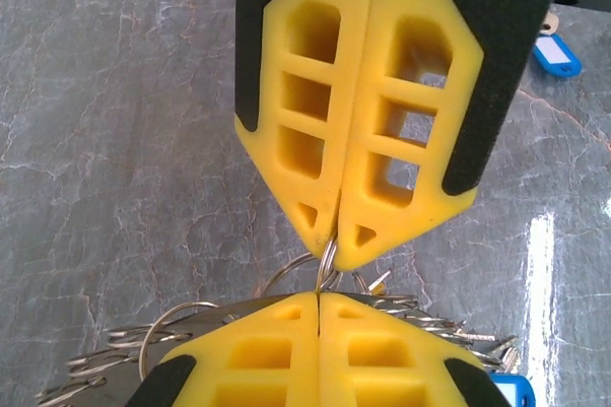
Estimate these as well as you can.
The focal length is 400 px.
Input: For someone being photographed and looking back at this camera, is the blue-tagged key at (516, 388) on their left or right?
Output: left
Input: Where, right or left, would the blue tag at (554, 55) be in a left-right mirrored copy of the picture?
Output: left
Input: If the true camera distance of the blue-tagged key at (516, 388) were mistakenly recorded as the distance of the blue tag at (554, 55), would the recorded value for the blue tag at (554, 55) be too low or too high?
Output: too low
